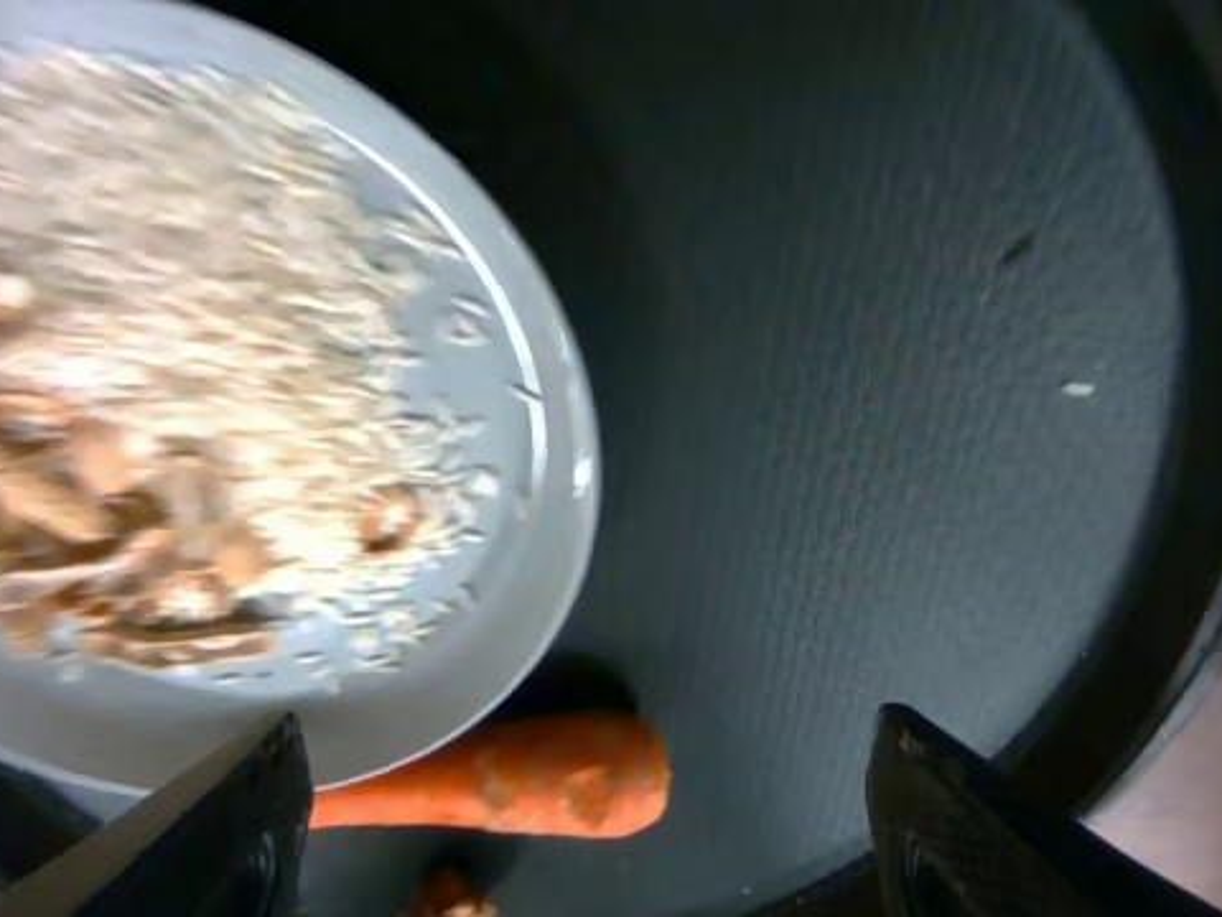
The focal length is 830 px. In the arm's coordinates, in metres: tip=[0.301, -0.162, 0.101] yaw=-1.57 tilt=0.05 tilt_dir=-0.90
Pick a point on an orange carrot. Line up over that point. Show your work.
Orange carrot: pixel (530, 780)
Spot straight below the gripper: (577, 449)
Offset right in the image ≈ -0.012 m
Offset up in the image ≈ -0.089 m
Image right, in the arm's axes = (cos(yaw), sin(yaw)) = (cos(-1.57), sin(-1.57)) = (0.001, -1.000)
Image up, in the arm's axes = (-sin(yaw), cos(yaw)) = (1.000, 0.001)
Move = offset right * image right + offset up * image up = -0.012 * (0.001, -1.000) + (-0.089) * (1.000, 0.001) = (-0.089, 0.012) m
New position = tip + move = (0.301, -0.162) + (-0.089, 0.012) = (0.212, -0.150) m
Distance to move = sqrt((-0.089)^2 + 0.012^2) = 0.090 m
Lined up already (within 0.02 m)? 0.090 >= 0.02, so no
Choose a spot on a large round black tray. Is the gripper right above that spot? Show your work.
Large round black tray: pixel (874, 383)
Spot straight below the gripper: (577, 449)
Offset right in the image ≈ 0.070 m
Offset up in the image ≈ 0.007 m
Image right, in the arm's axes = (cos(yaw), sin(yaw)) = (cos(-1.57), sin(-1.57)) = (0.001, -1.000)
Image up, in the arm's axes = (-sin(yaw), cos(yaw)) = (1.000, 0.001)
Move = offset right * image right + offset up * image up = 0.070 * (0.001, -1.000) + 0.007 * (1.000, 0.001) = (0.007, -0.070) m
New position = tip + move = (0.301, -0.162) + (0.007, -0.070) = (0.308, -0.232) m
Distance to move = sqrt(0.007^2 + (-0.070)^2) = 0.070 m
Lined up (within 0.02 m)? 0.070 >= 0.02, so no
